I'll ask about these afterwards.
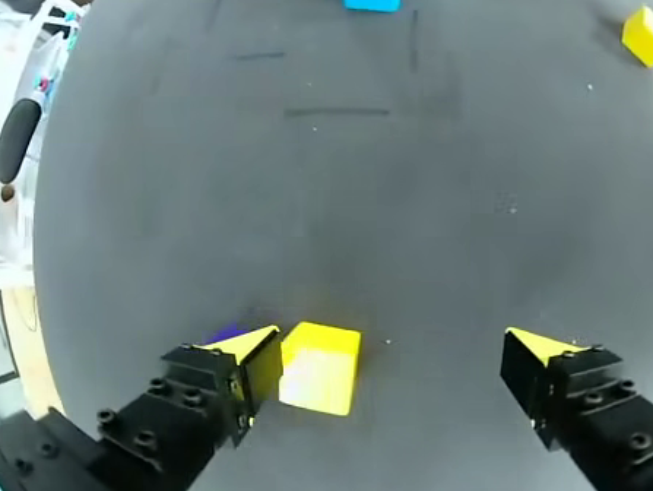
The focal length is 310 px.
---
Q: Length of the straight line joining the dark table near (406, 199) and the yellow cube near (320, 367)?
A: Around 0.083 m
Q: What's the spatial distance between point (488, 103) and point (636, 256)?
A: Around 0.129 m
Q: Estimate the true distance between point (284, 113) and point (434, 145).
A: Around 0.077 m
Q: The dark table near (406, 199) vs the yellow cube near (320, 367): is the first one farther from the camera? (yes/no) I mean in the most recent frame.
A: Yes
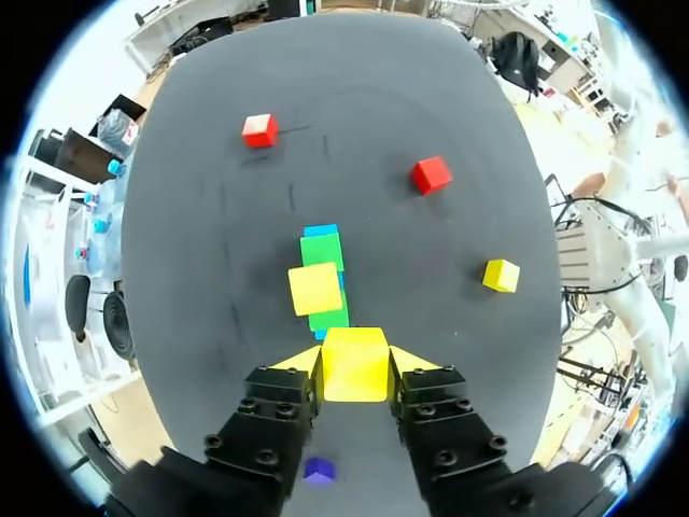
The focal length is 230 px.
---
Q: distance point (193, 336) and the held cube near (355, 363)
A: Around 0.234 m
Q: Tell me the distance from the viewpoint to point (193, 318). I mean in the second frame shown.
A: Around 0.217 m
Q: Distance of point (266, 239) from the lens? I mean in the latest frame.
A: Around 0.228 m
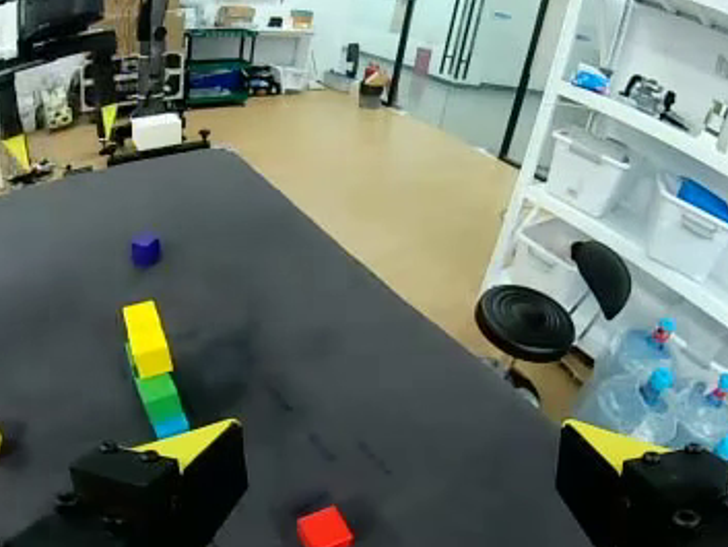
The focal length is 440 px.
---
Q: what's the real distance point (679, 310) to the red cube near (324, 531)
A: Around 1.552 m
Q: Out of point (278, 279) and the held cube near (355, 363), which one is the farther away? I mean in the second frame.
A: Point (278, 279)
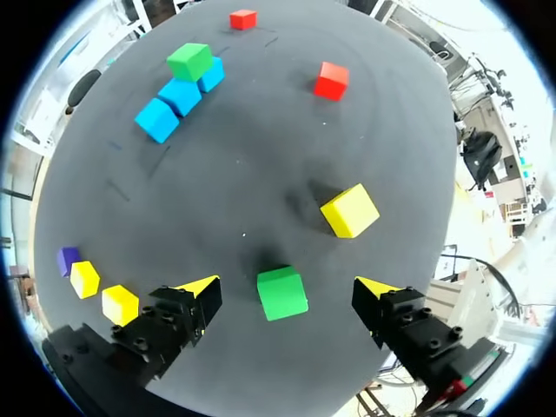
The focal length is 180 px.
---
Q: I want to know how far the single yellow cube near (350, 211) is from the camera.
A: Around 0.124 m
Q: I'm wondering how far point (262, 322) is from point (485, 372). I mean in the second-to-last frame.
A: Around 0.260 m
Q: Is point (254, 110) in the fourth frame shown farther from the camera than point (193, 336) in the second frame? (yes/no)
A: No
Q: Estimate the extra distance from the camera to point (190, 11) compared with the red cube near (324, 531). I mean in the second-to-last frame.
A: Around 3.305 m
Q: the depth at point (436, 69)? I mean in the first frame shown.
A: Around 0.130 m
